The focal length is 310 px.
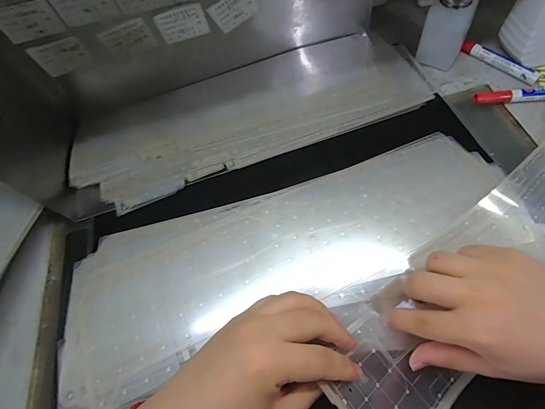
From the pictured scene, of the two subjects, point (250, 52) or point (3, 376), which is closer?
point (3, 376)

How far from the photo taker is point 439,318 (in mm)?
205

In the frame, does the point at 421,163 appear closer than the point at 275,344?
No

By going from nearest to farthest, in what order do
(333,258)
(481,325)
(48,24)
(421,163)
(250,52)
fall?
(481,325) → (333,258) → (421,163) → (48,24) → (250,52)

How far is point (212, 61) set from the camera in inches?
18.32

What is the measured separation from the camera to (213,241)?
1.030 ft

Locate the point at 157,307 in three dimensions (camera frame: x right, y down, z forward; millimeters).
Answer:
(-102, 93, 291)

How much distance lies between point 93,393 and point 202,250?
0.14 m

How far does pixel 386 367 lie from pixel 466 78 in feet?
1.33

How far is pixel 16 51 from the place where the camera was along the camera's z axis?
406mm

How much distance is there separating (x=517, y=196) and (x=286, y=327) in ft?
0.84

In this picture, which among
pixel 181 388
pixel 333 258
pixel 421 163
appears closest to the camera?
pixel 181 388

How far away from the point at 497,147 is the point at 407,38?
8.90 inches

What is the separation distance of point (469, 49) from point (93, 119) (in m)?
0.57

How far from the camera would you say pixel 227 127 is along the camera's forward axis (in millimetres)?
415

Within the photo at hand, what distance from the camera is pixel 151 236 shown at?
0.33m

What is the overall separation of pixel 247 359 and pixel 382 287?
0.13 metres

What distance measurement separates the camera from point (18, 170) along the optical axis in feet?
1.18

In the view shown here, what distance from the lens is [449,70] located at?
0.42 m

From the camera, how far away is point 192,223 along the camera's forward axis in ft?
1.08

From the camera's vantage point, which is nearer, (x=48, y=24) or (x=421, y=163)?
(x=421, y=163)

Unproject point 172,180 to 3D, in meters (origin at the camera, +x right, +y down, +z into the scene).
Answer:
(-0.121, -0.029, 0.399)

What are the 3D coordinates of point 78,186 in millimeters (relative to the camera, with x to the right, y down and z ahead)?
(-242, -23, 421)
